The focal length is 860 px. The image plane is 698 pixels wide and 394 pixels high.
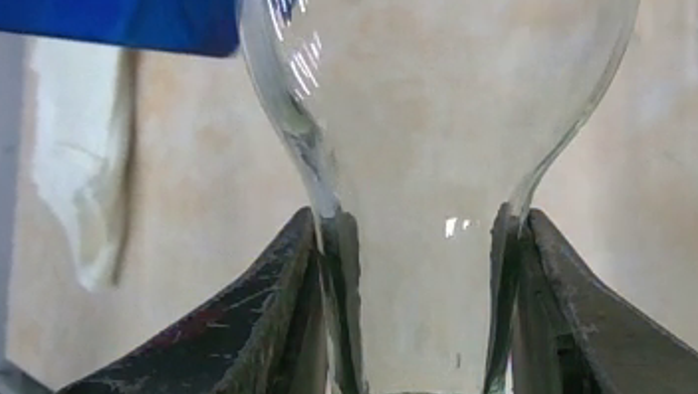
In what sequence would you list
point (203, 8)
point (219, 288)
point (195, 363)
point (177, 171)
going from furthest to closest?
point (177, 171) > point (219, 288) > point (203, 8) > point (195, 363)

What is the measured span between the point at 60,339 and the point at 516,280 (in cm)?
61.7

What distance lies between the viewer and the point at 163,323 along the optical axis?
0.502 metres

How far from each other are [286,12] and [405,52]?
0.016 metres

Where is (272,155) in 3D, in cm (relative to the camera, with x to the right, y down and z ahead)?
(-3.4, -2.0, 39.7)

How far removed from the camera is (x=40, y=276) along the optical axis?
28.98 inches

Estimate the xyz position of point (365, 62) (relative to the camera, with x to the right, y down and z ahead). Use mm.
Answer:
(2, -17, 106)

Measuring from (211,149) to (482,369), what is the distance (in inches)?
13.84

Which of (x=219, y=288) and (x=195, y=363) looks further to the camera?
(x=219, y=288)

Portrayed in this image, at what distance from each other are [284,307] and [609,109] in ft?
0.501

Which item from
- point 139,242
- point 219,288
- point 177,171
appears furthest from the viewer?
point 139,242

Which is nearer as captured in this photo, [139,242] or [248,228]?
[248,228]

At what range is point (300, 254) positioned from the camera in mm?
119

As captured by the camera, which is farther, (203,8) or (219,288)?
(219,288)

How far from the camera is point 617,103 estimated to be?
0.226 m

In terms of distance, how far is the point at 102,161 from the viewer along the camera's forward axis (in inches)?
22.04

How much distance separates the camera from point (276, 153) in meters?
0.394

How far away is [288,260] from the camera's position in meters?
0.116

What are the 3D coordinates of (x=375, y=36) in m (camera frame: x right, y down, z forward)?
(0.003, -0.020, 0.105)

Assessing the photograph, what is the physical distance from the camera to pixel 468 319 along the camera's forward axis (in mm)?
117

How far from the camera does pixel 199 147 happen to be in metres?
0.469

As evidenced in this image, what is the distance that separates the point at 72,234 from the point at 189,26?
0.846ft

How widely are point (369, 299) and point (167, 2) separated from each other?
30.6 cm
